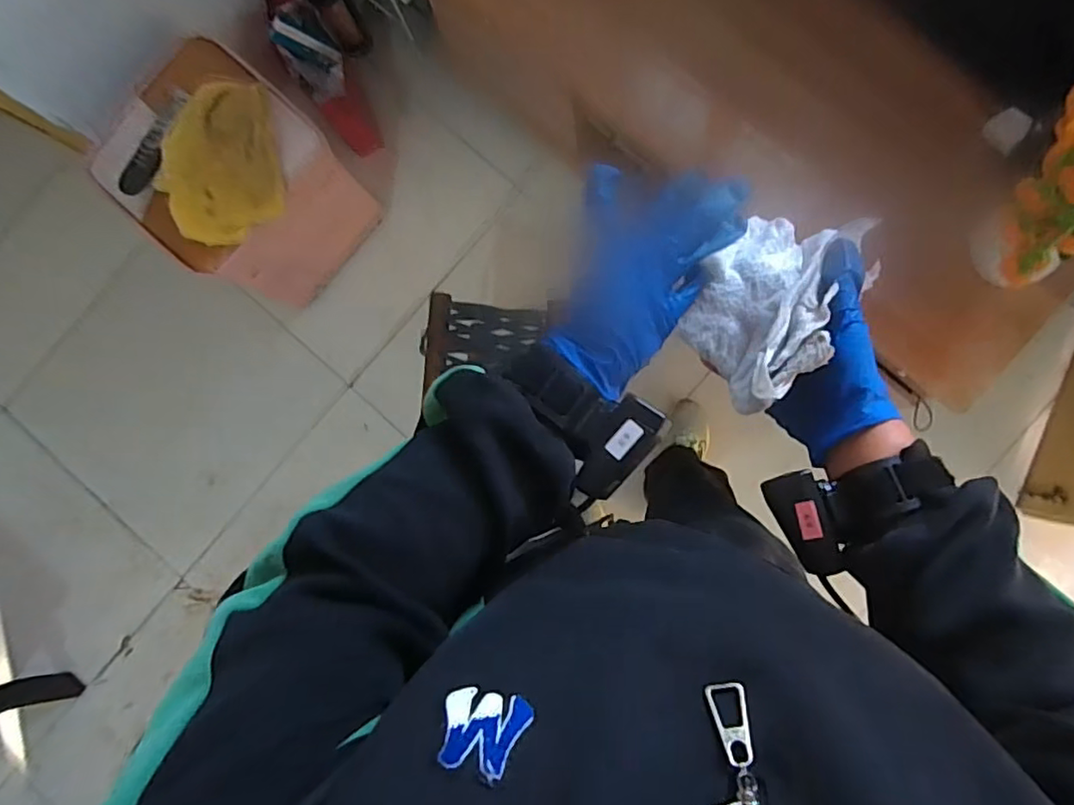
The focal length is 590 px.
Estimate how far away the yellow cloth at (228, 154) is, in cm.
103.3
